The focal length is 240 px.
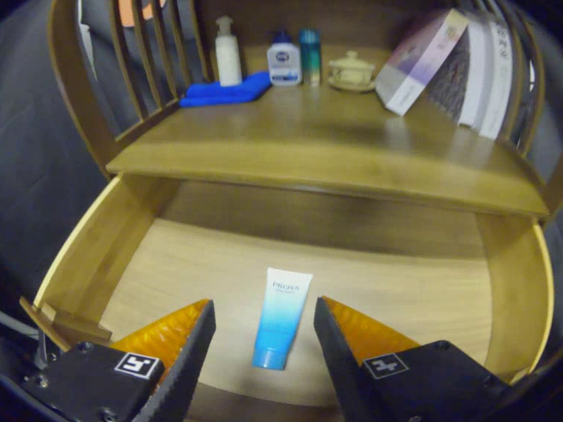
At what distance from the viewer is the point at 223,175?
0.672 ft

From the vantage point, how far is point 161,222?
1.038 feet

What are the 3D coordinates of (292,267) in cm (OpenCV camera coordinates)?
(1.3, 7.3, 26.0)

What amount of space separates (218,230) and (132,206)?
4.89 inches

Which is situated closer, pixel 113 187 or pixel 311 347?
pixel 311 347

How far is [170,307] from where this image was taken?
22.5cm

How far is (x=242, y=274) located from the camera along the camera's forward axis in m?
0.26

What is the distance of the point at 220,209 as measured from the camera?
33.0 centimetres

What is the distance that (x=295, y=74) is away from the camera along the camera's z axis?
37.6 cm

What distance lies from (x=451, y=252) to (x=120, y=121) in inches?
50.80

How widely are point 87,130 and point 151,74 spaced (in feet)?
0.50

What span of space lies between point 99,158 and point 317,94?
344mm

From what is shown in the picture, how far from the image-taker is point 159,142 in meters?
0.26

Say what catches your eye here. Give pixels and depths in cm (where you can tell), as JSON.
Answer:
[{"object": "countertop", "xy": [322, 139], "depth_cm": 23.3}, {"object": "folded blue cloth", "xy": [225, 93], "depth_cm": 33.7}, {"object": "wooden drawer", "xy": [513, 286]}, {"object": "cream lidded cup", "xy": [351, 71], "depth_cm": 31.6}, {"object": "white pump bottle", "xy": [228, 52], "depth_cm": 34.7}, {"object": "small white bottle", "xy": [284, 59], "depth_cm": 35.1}]

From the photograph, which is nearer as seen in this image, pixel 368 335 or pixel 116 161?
pixel 368 335

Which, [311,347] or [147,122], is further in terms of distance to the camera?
[147,122]

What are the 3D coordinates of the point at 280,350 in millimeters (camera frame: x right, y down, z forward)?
(1, 148, 183)

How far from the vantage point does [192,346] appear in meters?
0.09
